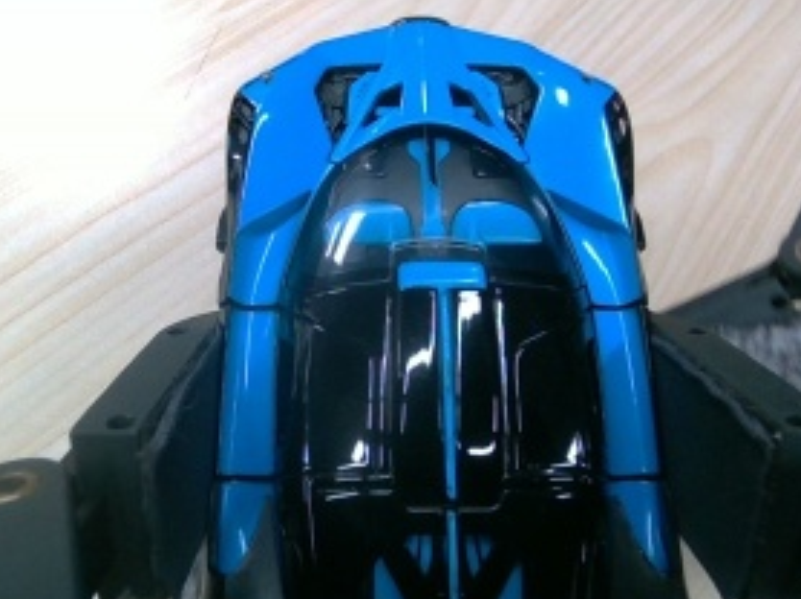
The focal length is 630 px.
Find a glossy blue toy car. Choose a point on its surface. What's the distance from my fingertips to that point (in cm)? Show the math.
Where the fingertips would meet: at (422, 355), depth ~ 11.4 cm
Glossy blue toy car: at (439, 505), depth ~ 7.6 cm
Forward = object depth - fingertip depth = 7.6 - 11.4 = -3.8 cm
Right of the fingertips ~ -0.1 cm
Down from the fingertips ~ 1.6 cm
Straight-line distance = sqrt(forward**2 + right**2 + down**2) = sqrt((-3.8)**2 + (-0.1)**2 + 1.6**2) = 4.1 cm
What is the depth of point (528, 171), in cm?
8.8
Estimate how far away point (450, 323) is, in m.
0.080
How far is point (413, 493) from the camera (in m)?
0.076
